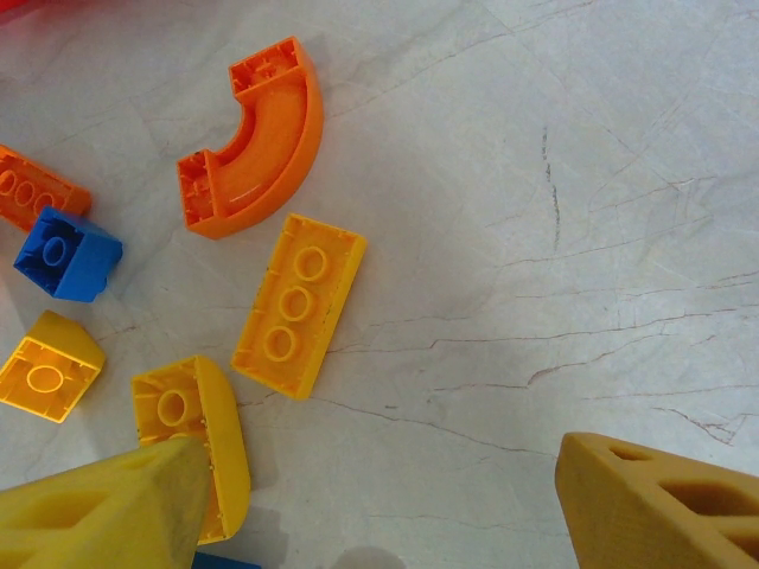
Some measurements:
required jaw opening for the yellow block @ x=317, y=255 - 0.033 m
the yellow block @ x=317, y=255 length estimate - 0.063 m
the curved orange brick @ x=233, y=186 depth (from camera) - 0.190 m
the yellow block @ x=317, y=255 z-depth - 0.179 m
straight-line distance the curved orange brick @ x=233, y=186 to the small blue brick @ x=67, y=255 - 0.082 m
